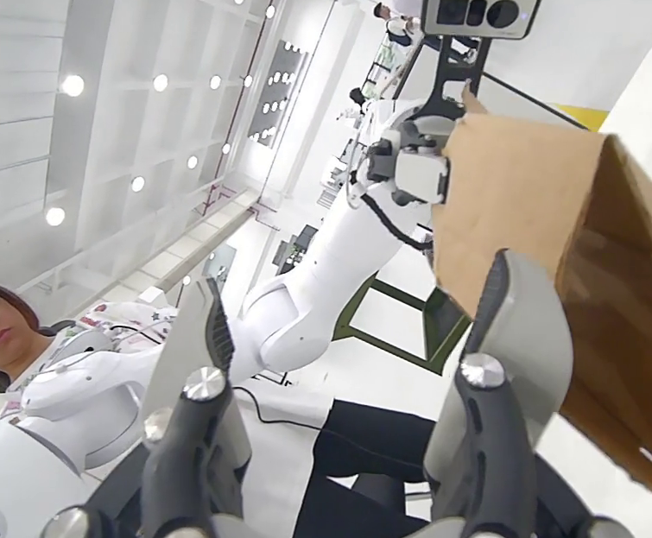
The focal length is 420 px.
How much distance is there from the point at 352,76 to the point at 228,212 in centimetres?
291.9

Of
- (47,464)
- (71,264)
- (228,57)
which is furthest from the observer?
(228,57)

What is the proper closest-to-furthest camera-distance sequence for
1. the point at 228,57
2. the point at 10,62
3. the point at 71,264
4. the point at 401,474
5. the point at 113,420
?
the point at 113,420, the point at 401,474, the point at 10,62, the point at 71,264, the point at 228,57

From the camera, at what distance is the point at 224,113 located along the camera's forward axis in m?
6.844

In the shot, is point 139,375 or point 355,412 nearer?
point 139,375

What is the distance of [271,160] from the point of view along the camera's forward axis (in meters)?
6.808

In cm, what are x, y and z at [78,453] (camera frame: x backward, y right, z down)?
(-47.6, -28.6, 21.1)

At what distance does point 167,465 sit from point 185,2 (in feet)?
20.931

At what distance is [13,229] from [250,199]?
3230 mm

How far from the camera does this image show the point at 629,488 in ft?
0.934

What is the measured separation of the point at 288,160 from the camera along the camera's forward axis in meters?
6.636

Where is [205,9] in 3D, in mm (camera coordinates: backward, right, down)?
(-5540, -1629, -3515)

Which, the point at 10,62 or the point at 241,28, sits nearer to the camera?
the point at 10,62

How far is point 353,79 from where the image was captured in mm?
6093

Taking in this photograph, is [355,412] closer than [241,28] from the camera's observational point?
Yes

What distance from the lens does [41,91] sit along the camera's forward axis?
4.373m

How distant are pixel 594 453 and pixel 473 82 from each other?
1.080 feet

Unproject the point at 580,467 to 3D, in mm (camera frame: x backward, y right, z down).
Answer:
(-340, 228, 178)

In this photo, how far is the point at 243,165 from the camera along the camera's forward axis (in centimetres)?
700.9

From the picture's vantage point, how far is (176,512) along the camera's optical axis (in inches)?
2.47

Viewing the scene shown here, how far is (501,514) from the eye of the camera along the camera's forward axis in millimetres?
60

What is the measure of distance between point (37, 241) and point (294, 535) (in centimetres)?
553.8

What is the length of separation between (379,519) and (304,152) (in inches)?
244.03
